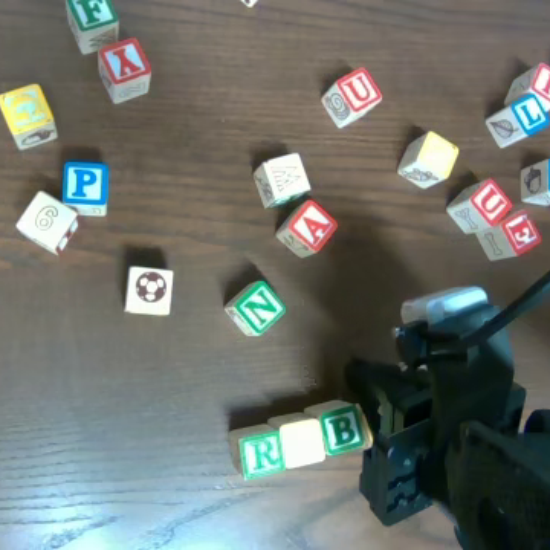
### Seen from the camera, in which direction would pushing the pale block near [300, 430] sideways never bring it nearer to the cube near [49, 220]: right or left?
Right

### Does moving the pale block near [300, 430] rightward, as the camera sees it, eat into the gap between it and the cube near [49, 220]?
No

